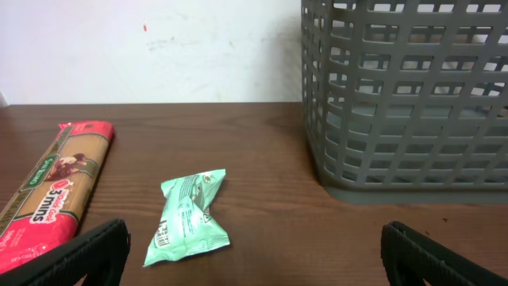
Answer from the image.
Q1. From the camera's view, can you rule out the red spaghetti packet @ (41, 214) being to the left of the teal packet @ (189, 234)?
A) yes B) no
A1. B)

Q2. In the camera's view, shifting the gripper which way, right or left, would widen the sideways gap to the red spaghetti packet @ (41, 214)?
A) right B) left
A2. A)

Q3. When listing objects in order starting from the image's right edge, does the teal packet @ (189, 234) come after or before the gripper?
A) after B) before
A3. A)

